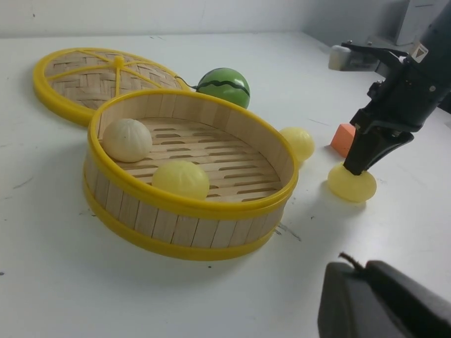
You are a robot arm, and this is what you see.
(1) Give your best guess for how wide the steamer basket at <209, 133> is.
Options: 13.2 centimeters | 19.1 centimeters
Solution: 19.1 centimeters
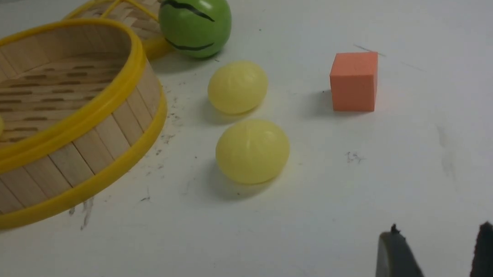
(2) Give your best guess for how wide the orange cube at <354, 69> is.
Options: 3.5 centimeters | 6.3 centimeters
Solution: 3.5 centimeters
